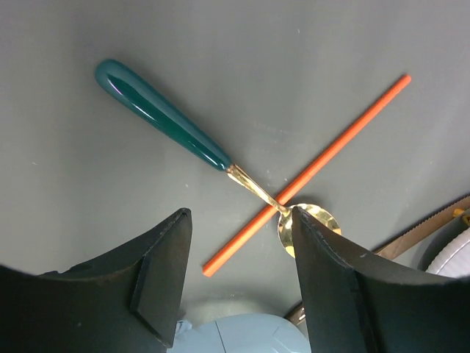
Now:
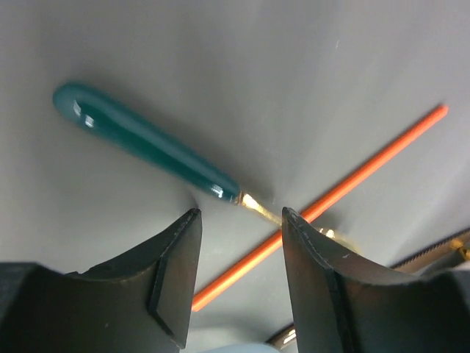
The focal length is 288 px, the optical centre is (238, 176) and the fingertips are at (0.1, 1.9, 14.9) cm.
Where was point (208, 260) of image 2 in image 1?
[214, 228]
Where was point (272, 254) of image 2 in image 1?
[266, 223]
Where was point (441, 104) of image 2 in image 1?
[405, 74]
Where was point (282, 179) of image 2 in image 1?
[267, 150]
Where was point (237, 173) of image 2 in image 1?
[228, 147]
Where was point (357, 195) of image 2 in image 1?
[335, 166]
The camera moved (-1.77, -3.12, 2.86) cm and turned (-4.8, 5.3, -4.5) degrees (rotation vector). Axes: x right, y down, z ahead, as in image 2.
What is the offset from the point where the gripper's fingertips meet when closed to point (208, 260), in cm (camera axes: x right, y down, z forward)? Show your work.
Same point in image 1: (214, 228)
Lens distortion: small
With the camera's turn undone = (214, 228) rotated by (4.8, -5.3, 4.5) degrees = (184, 201)
Parallax in y = 201 - 260 = -59 px
Pixels from centre = 201 - 176 = 25 px
Depth = (focal length · move down - pixels from centre · move ahead) / parallax = (288 · (-3.12) - 25 · 2.86) / (-59) = (-898.56 - 71.5) / (-59) = -970.06 / (-59) = 16.4 cm
Right of the camera = (x - centre x) · depth / focal length = (208 - 238) · 16.4 / 288 = -1.7 cm
Down from the camera = (y - centre y) · depth / focal length = (260 - 176) · 16.4 / 288 = 4.8 cm
From the fingertips = (right, down, depth) - fingertips = (-1.7, 4.8, 16.4) - (0.1, 1.9, 14.9) = (-1.8, 2.9, 1.5) cm
Would closing now pinch that exact spot? no
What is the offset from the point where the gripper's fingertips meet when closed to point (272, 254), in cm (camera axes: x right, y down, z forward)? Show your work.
Same point in image 1: (266, 223)
Lens distortion: small
With the camera's turn undone = (266, 223) rotated by (4.8, -5.3, 4.5) degrees = (236, 199)
Parallax in y = 199 - 254 = -55 px
Pixels from centre = 199 - 176 = 23 px
Depth = (focal length · move down - pixels from centre · move ahead) / parallax = (288 · (-3.12) - 23 · 2.86) / (-55) = (-898.56 - 65.78) / (-55) = -964.34 / (-55) = 17.5 cm
Right of the camera = (x - centre x) · depth / focal length = (272 - 238) · 17.5 / 288 = 2.1 cm
Down from the camera = (y - centre y) · depth / focal length = (254 - 176) · 17.5 / 288 = 4.7 cm
From the fingertips = (right, down, depth) - fingertips = (2.1, 4.7, 17.5) - (0.1, 1.9, 14.9) = (2.0, 2.8, 2.6) cm
Would closing now pinch that exact spot? no
